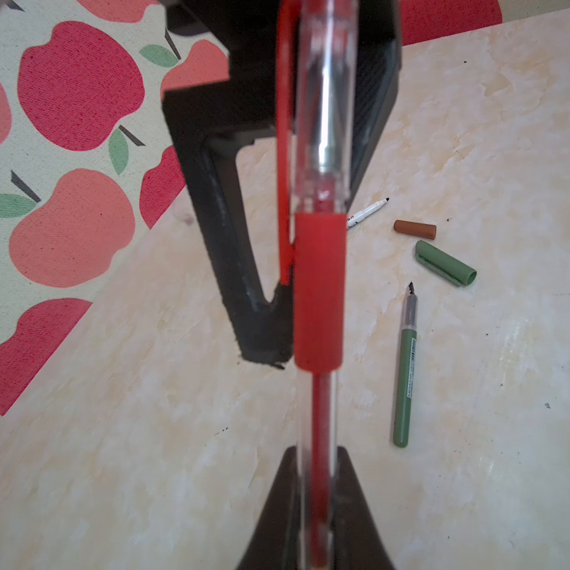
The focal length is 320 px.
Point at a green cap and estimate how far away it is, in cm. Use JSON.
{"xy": [431, 256], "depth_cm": 28.1}
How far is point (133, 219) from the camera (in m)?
0.574
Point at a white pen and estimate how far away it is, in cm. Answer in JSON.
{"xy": [361, 216], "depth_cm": 34.9}
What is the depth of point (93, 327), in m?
0.467
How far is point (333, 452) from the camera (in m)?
0.068
